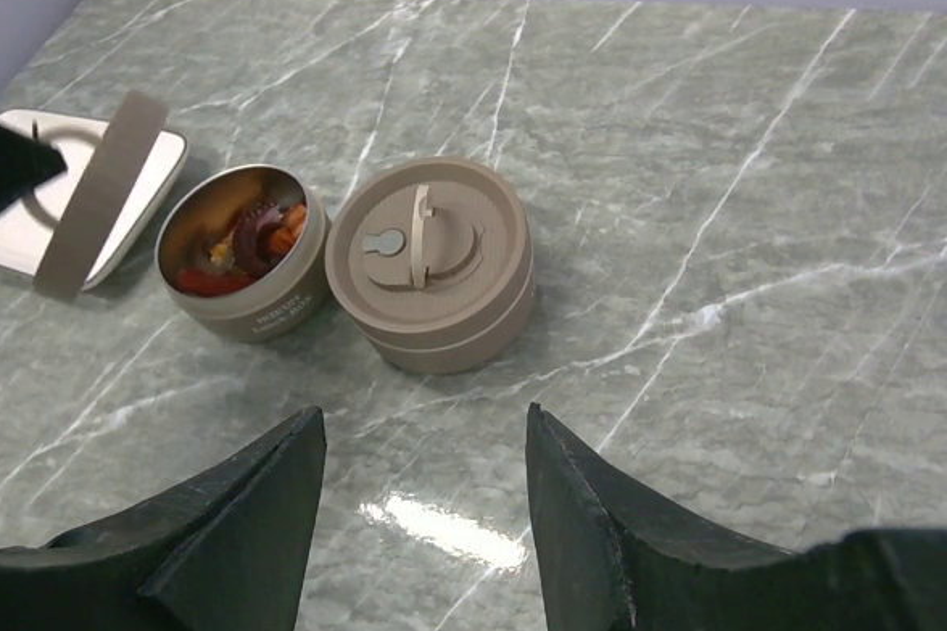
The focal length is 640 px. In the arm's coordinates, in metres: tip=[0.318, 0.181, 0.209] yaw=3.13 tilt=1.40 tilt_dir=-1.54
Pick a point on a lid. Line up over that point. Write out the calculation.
Lid: pixel (429, 245)
Spot straight below the gripper: (536, 574)
Gap right in the picture: about -0.039 m
Gap up in the picture: about 0.164 m
Picture right, in the arm's axes = (cos(yaw), sin(yaw)) = (cos(3.13), sin(3.13)) = (-1.000, 0.012)
Picture up, in the arm's axes = (-sin(yaw), cos(yaw)) = (-0.012, -1.000)
Move = gap right * picture right + gap up * picture up = -0.039 * (-1.000, 0.012) + 0.164 * (-0.012, -1.000) = (0.037, -0.164) m
New position = tip + move = (0.318, 0.181) + (0.037, -0.164) = (0.355, 0.017) m
Length of the move = sqrt(0.037^2 + (-0.164)^2) = 0.168 m
Lined up before the move (within 0.02 m)? 0.168 >= 0.02, so no
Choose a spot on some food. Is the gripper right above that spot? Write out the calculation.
Food: pixel (264, 232)
Spot straight below the gripper: (536, 574)
Gap right in the picture: about -0.158 m
Gap up in the picture: about 0.212 m
Picture right, in the arm's axes = (cos(yaw), sin(yaw)) = (cos(3.13), sin(3.13)) = (-1.000, 0.012)
Picture up, in the arm's axes = (-sin(yaw), cos(yaw)) = (-0.012, -1.000)
Move = gap right * picture right + gap up * picture up = -0.158 * (-1.000, 0.012) + 0.212 * (-0.012, -1.000) = (0.155, -0.214) m
New position = tip + move = (0.318, 0.181) + (0.155, -0.214) = (0.473, -0.033) m
Length of the move = sqrt(0.155^2 + (-0.214)^2) = 0.264 m
Lined up (within 0.02 m)? 0.264 >= 0.02, so no
